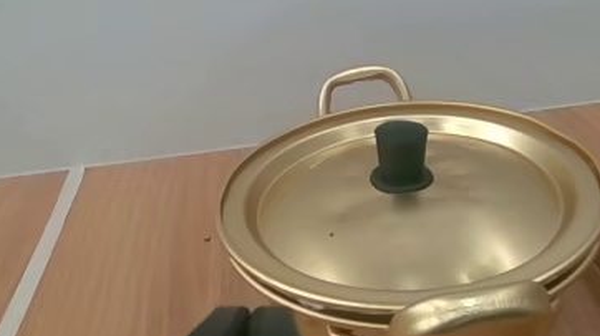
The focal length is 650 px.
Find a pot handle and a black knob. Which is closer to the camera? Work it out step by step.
Pot handle: at (440, 315), depth ≈ 20.0 cm
Black knob: at (400, 174), depth ≈ 27.5 cm
Compare the depths: 20.0 < 27.5
Closer: pot handle
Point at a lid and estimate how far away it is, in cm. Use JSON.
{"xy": [370, 212], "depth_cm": 27.1}
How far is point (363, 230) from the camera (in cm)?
26.3
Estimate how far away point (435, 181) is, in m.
0.281
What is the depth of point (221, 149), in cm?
49.5
